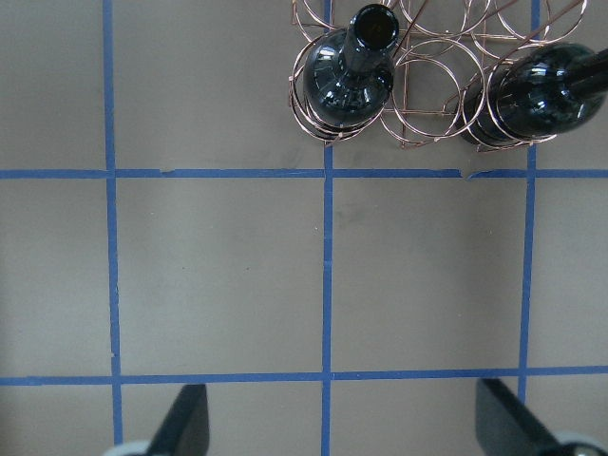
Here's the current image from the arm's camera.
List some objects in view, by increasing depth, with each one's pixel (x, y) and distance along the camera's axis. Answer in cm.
dark glass bottle: [348, 75], 30.8 cm
dark glass bottle: [557, 88], 33.0 cm
copper wire bottle rack: [469, 42], 49.5 cm

